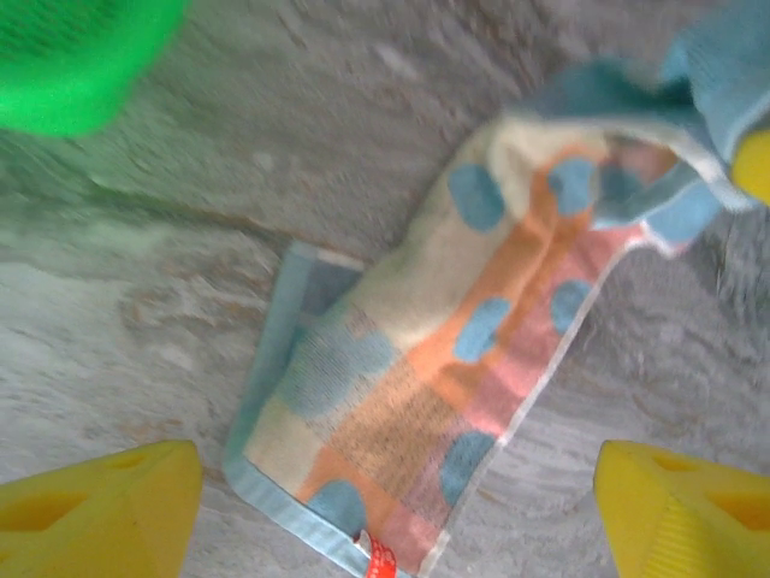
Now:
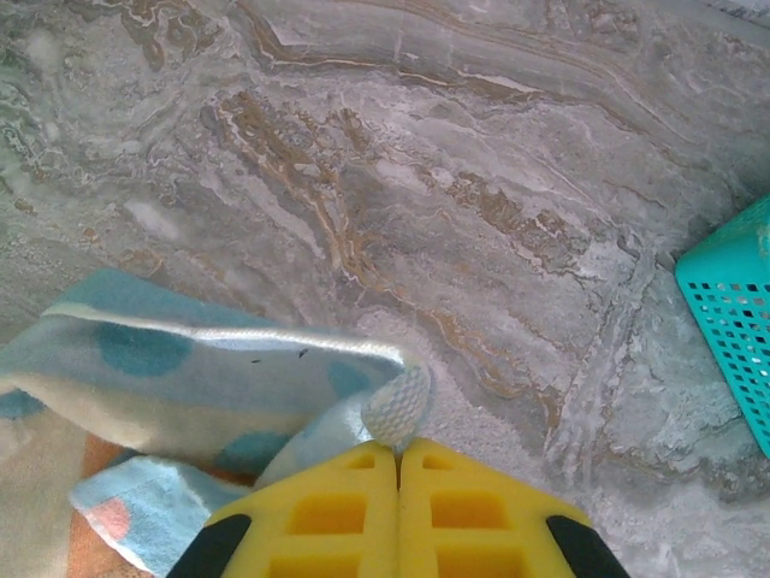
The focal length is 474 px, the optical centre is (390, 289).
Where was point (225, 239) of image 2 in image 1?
[453, 83]
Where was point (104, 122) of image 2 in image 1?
out of view
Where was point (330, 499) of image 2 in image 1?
moved
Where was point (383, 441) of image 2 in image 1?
moved
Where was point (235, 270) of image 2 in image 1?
[463, 110]
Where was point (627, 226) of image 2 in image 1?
hidden
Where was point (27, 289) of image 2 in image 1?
[305, 109]
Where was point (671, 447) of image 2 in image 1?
out of view
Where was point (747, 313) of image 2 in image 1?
out of view
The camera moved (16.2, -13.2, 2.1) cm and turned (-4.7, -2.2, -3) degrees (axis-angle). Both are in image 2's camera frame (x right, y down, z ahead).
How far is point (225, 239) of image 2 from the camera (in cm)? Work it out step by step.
Match in image 1: (453, 83)
Lens distortion: small
Corrected for the turn = (453, 83) rotated by (4.7, 2.2, 3) degrees = (487, 38)
Disparity in x = 487 - 225 = 262 px
Pixels from centre = 487 - 390 = 97 px
Depth = (focal length × move right - pixels from centre × move ahead) / disparity = (474 × 16.2 - 97 × 2.1) / 262 = (7678.8 - 203.7) / 262 = 7475.1 / 262 = 28.5 cm
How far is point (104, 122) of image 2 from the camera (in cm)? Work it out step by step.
Match in image 1: out of view, so can't triangulate
Depth ≈ 26.9 cm
